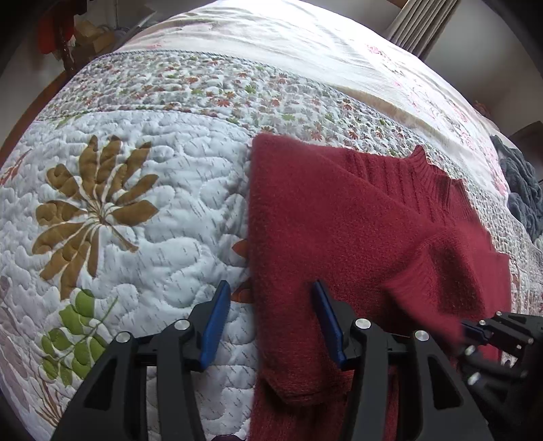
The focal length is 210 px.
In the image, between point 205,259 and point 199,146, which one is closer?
point 205,259

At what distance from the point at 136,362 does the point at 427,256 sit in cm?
21.2

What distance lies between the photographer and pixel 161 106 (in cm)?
15.2

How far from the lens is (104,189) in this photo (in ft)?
0.373

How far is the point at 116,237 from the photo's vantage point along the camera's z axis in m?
0.104

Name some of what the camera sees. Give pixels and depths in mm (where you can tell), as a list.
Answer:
- dark garment (522, 190)
- red sweater (340, 216): 138 mm

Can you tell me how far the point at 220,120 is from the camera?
0.158 meters

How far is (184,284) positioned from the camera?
10.4cm

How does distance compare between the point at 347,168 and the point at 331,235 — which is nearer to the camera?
the point at 331,235

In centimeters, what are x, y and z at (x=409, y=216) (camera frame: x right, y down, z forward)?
(12.7, -1.3, 16.1)

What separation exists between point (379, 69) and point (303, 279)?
1.795 feet

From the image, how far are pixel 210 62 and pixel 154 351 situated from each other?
0.308 meters

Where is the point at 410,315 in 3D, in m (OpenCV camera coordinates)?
(0.094, 0.057, 0.108)

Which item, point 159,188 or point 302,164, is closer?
point 159,188

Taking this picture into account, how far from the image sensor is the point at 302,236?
0.124m

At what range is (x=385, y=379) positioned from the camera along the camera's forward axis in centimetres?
4.6

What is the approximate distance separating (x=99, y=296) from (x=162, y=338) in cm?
6.9

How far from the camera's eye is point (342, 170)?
0.497ft
